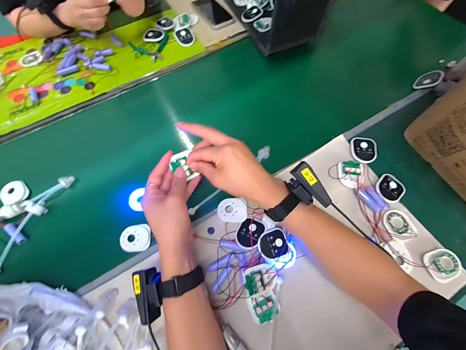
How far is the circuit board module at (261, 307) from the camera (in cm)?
34.4
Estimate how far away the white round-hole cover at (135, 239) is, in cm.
39.4
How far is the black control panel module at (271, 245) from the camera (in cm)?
36.7
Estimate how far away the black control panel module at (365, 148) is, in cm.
43.4
